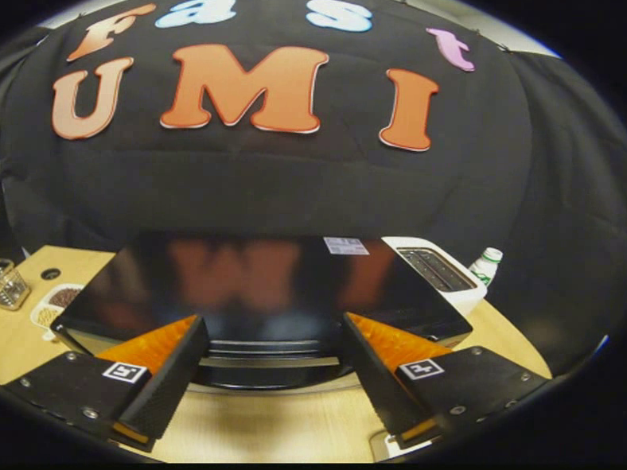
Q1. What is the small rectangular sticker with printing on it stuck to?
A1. The top of the black appliance.

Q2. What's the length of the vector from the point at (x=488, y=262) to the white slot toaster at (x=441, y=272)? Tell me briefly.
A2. 106 millimetres

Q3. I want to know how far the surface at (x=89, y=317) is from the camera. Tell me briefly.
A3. Roughly 141 millimetres.

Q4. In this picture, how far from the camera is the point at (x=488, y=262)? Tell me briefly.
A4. Maybe 396 millimetres.

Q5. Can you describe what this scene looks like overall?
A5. A two-fingered gripper with orange inner pads reaches toward a large, glossy black appliance on a light wooden table. Other small items sit on both sides of the table. A dark cloth hangs behind it, with colorful cut-out letters attached.

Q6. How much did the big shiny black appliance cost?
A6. I can't tell its price from the photo.

